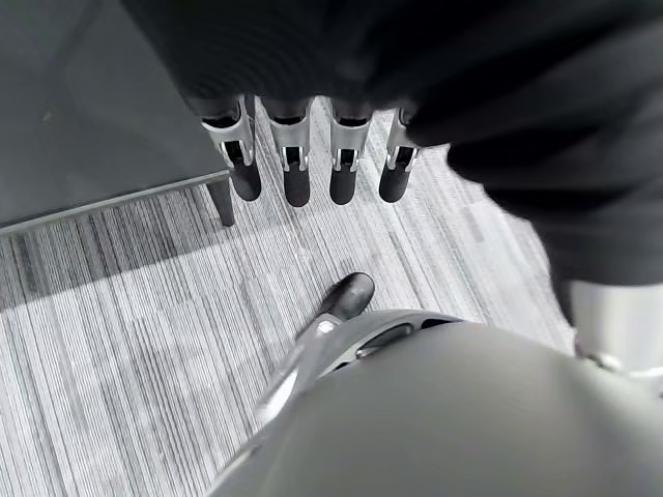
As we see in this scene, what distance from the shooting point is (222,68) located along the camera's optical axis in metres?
0.07

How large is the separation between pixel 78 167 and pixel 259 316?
364mm

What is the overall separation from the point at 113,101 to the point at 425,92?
264 millimetres

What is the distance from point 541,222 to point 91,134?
0.31 meters

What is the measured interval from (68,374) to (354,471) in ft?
1.94

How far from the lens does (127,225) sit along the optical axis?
0.58 meters

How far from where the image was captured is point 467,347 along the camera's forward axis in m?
0.15

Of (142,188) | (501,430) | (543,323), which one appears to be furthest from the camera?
(543,323)

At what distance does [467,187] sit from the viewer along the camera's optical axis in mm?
753

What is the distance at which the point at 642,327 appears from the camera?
0.10 m

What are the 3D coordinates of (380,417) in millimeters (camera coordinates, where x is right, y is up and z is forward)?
(17, -59, 125)

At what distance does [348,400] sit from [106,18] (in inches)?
9.67

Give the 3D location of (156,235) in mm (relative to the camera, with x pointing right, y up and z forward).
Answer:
(-321, 54, 586)

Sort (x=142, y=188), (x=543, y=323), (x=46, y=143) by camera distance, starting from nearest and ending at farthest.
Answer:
1. (x=46, y=143)
2. (x=142, y=188)
3. (x=543, y=323)

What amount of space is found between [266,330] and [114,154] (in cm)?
37.6

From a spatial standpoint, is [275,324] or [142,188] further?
[275,324]

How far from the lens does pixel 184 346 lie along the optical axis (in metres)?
0.55

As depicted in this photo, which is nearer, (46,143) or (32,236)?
(46,143)

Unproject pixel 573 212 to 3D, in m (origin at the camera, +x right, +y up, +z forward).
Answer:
(0.046, 0.010, 0.063)

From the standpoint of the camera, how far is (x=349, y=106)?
0.381 feet

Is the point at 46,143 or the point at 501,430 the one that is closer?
the point at 501,430

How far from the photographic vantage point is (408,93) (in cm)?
6.2

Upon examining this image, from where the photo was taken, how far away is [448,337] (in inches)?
6.51
